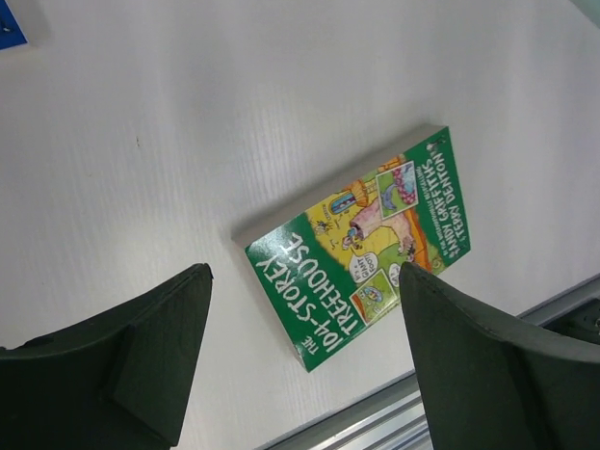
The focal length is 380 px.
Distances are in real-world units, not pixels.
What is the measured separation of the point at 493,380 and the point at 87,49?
24.1 cm

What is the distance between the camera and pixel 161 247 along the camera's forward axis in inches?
9.88

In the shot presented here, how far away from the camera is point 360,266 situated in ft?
1.005

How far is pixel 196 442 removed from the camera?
303 millimetres

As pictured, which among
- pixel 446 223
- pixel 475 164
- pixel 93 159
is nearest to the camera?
pixel 93 159

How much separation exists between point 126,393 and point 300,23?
9.83 inches

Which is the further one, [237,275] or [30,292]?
[237,275]

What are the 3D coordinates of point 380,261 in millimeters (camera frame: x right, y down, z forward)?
(68, 31, 315)

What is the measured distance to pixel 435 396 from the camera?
0.106 meters

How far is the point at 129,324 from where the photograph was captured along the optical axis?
86 mm

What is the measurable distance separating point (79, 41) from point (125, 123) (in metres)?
0.047

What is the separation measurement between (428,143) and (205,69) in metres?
0.181

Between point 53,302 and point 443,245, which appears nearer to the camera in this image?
point 53,302

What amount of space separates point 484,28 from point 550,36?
97 millimetres

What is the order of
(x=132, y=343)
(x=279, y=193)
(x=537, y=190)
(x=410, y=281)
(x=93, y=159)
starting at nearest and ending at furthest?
(x=132, y=343)
(x=410, y=281)
(x=93, y=159)
(x=279, y=193)
(x=537, y=190)

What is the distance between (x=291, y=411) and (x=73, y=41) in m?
0.324

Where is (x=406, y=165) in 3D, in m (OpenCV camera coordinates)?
(0.086, -0.048, 0.301)

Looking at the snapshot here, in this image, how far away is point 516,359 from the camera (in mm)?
64

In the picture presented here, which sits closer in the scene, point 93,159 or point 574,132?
point 93,159

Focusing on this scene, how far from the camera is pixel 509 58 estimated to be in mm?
355

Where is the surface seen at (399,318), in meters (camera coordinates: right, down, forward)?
(0.099, 0.093, 0.374)

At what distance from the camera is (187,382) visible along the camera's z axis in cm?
12.1

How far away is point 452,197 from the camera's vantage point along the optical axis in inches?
13.14
